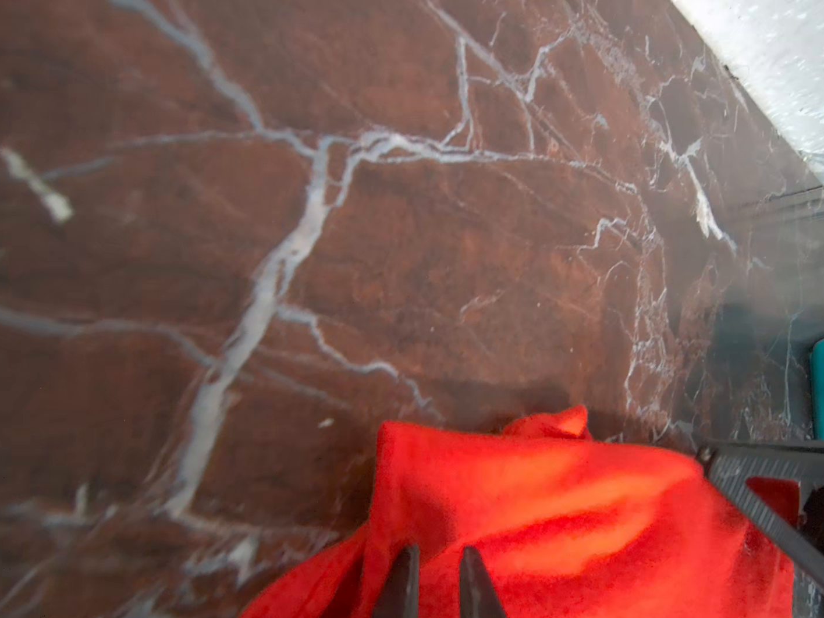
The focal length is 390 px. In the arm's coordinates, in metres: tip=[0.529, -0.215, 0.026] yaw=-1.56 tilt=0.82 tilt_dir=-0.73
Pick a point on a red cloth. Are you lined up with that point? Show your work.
Red cloth: at (643, 585)
Going straight down, the gripper lands at: (430, 570)
Error right in the picture ≈ 0.093 m
Error up in the picture ≈ -0.026 m
Picture right, in the arm's axes = (cos(yaw), sin(yaw)) = (cos(-1.56), sin(-1.56)) = (0.011, -1.000)
Picture up, in the arm's axes = (-sin(yaw), cos(yaw)) = (1.000, 0.011)
Move = error right * picture right + error up * picture up = 0.093 * (0.011, -1.000) + (-0.026) * (1.000, 0.011) = (-0.025, -0.093) m
Target = tip + move = (0.529, -0.215) + (-0.025, -0.093) = (0.504, -0.308) m
Length of the move = sqrt((-0.025)^2 + (-0.093)^2) = 0.096 m
Lined up (within 0.02 m)? 0.096 >= 0.02, so no
